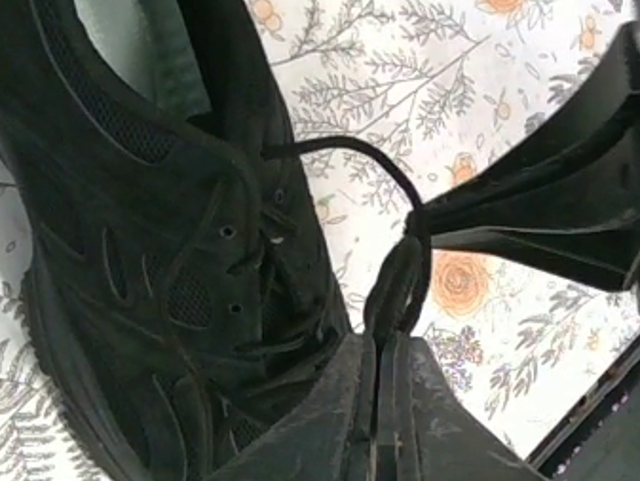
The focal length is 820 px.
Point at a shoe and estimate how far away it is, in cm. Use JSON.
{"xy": [75, 18], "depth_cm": 22.7}
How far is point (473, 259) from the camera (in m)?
0.431
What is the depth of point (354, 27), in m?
0.393
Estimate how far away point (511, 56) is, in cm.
45.6
